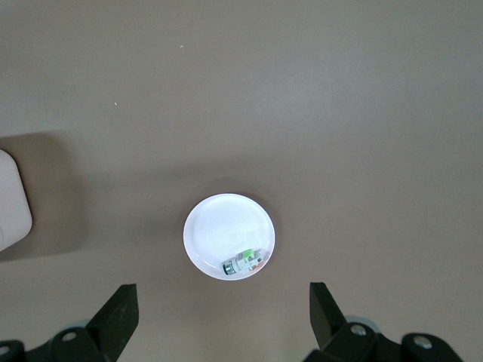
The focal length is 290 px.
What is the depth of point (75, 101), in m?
0.562
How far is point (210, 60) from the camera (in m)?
0.538
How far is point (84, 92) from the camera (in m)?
0.558
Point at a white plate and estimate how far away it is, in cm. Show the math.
Position in the image: (227, 225)
Edges: (183, 237), (274, 237)
Size in the image = 274 − 183 = 91 px
Actual size ≈ 18.1 cm
Distance from the camera = focal length × actual size / size in the image = 290 × 18.1 / 91 = 57.7 cm
